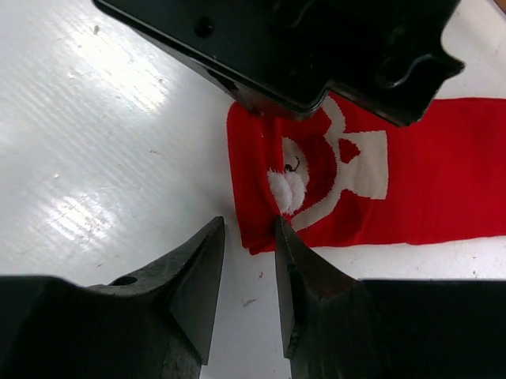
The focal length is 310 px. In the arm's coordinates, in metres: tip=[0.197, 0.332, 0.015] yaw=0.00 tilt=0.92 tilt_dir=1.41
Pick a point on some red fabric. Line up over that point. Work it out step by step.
Red fabric: pixel (424, 181)
Where the gripper would land: (248, 226)
Error right in the image ≈ 0.097 m
Error up in the image ≈ 0.022 m
Image right, in the arm's axes = (cos(yaw), sin(yaw)) = (cos(0.00), sin(0.00)) = (1.000, 0.000)
Image up, in the arm's axes = (-sin(yaw), cos(yaw)) = (0.000, 1.000)
Move = error right * image right + error up * image up = 0.097 * (1.000, 0.000) + 0.022 * (0.000, 1.000) = (0.097, 0.022) m
Goal = tip + move = (0.197, 0.332) + (0.097, 0.022) = (0.294, 0.354) m
Length of the move = sqrt(0.097^2 + 0.022^2) = 0.099 m
Lined up before the move (within 0.02 m)? 0.099 >= 0.02, so no
